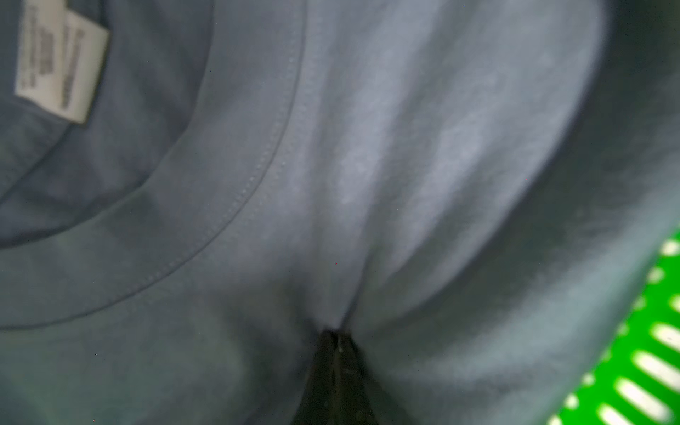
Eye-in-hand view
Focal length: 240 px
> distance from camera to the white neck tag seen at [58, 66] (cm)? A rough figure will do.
Roughly 8 centimetres.
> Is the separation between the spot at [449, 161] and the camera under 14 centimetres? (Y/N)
Y
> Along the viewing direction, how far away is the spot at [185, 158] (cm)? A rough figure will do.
8 centimetres or so.
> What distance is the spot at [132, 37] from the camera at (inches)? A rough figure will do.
The depth is 3 inches.
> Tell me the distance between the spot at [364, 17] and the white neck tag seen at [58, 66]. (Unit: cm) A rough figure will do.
Estimated: 10 centimetres.
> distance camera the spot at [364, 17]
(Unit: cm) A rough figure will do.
I'd say 6 centimetres.
